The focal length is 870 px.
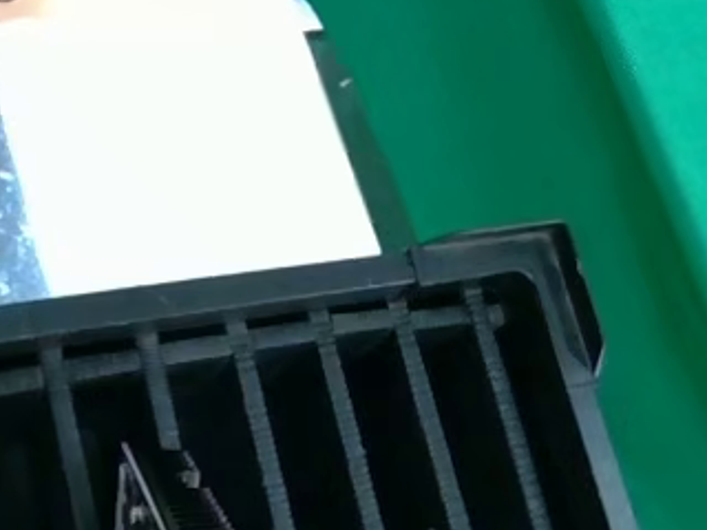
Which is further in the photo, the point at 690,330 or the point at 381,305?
the point at 690,330

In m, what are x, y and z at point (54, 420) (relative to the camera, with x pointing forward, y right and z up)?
(0.316, -0.114, -0.059)

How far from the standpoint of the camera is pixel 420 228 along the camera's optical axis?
973 millimetres

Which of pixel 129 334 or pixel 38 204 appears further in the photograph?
pixel 38 204

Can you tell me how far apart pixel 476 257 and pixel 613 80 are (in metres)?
0.411

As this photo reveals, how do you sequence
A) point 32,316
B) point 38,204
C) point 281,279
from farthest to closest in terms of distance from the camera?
point 38,204 > point 281,279 > point 32,316

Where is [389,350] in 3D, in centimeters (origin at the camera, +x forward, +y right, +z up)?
(39.1, 1.5, -3.8)

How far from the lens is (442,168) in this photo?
930 mm

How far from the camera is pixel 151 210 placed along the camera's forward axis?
49.6 centimetres

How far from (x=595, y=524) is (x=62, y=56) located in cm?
38.3

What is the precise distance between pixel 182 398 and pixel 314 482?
0.068m

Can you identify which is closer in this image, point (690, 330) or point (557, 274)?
point (557, 274)

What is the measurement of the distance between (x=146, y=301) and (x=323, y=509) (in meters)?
0.118

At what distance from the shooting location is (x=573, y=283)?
397 millimetres

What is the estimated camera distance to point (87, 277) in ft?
1.523

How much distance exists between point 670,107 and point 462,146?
0.219 metres

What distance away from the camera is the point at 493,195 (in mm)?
876

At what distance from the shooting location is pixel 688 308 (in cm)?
71.3

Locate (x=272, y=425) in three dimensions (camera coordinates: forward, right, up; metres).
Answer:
(0.384, -0.036, -0.072)

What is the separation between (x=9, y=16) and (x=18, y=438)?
281 millimetres

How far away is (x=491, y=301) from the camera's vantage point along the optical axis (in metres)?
0.413

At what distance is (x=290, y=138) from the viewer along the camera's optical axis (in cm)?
55.4

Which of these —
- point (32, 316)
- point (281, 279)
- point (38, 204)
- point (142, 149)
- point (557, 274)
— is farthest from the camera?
point (142, 149)
